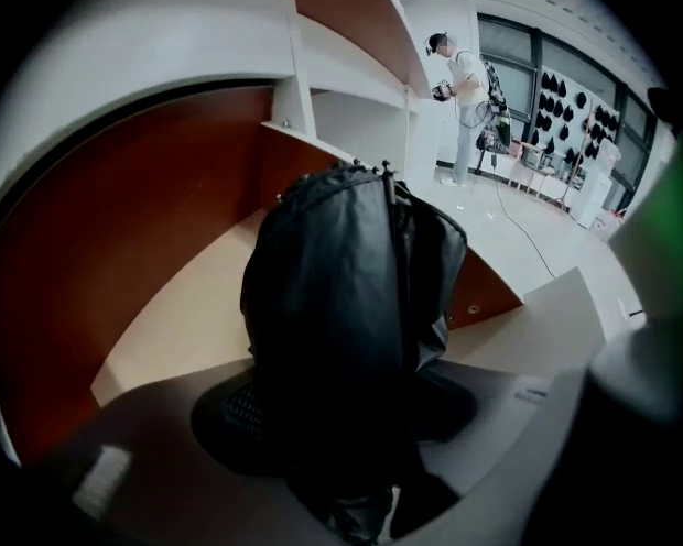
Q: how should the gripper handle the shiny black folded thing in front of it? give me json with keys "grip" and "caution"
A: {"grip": "close gently around the gathered material and keep it steady", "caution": "don't let the loose folds snag on the panel edges"}
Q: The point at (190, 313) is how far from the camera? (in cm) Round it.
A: 11
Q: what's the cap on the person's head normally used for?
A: it's worn to cover the head and shade the eyes.
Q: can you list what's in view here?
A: there's a shiny black folded item up close, reddish-brown and white panels, a person standing in the back, windows, a white board with dark items on it, a table with stuff on it and a cable on the floor.
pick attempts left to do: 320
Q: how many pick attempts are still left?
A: 320 pick attempts
